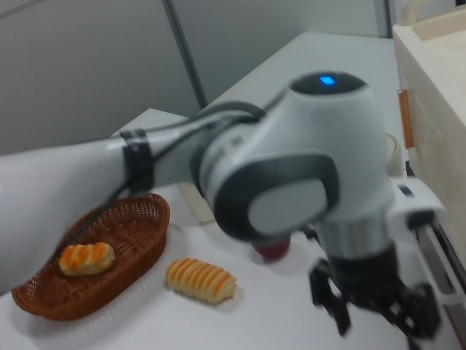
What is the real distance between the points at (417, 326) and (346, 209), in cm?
18.5
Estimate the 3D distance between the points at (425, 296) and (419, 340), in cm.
6.6
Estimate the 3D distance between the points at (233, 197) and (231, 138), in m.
0.063
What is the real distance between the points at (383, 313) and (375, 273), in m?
0.067
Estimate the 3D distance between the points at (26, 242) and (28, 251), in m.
0.008
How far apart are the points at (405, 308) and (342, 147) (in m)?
0.233
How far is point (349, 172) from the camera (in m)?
0.486
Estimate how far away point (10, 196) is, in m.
0.403
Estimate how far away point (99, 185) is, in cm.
51.4
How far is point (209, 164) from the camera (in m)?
0.485
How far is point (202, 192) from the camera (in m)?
0.497
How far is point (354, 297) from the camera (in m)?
0.597
